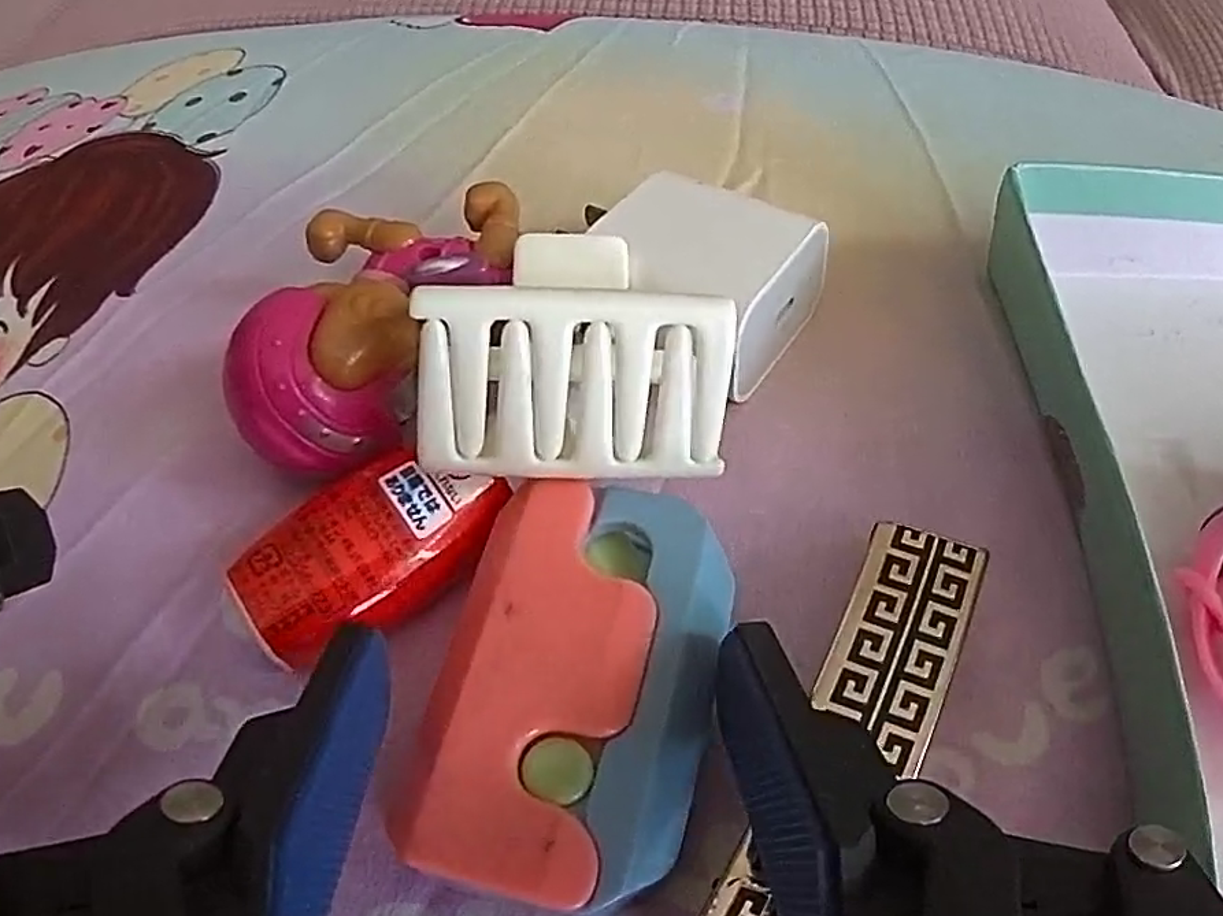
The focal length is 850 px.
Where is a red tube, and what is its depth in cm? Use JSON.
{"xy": [367, 548], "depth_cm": 14.1}
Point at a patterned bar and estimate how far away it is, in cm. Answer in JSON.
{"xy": [884, 686], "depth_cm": 11.3}
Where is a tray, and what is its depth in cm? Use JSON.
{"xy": [1066, 332], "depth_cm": 13.0}
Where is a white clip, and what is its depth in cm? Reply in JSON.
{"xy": [569, 386], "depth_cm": 13.0}
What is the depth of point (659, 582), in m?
0.124
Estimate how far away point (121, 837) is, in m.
0.070
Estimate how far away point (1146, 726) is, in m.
0.098
